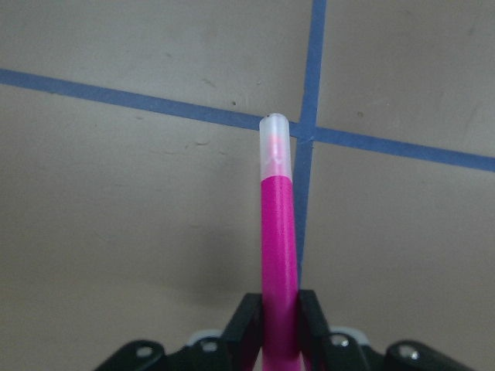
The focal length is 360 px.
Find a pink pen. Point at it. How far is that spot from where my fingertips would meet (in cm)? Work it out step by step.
Where the fingertips would meet: at (275, 314), depth ≈ 16.0 cm
Pink pen: at (279, 270), depth ≈ 14.6 cm
Forward = object depth − fingertip depth = 14.6 − 16.0 = -1.4 cm
Right of the fingertips ≈ 0.1 cm
Down from the fingertips ≈ -2.3 cm
Total distance = √(forward² + right² + down²) = √((-1.4)² + 0.1² + (-2.3)²) = 2.7 cm
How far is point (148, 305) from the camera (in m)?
0.177
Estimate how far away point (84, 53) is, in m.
0.223
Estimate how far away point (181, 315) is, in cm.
17.7
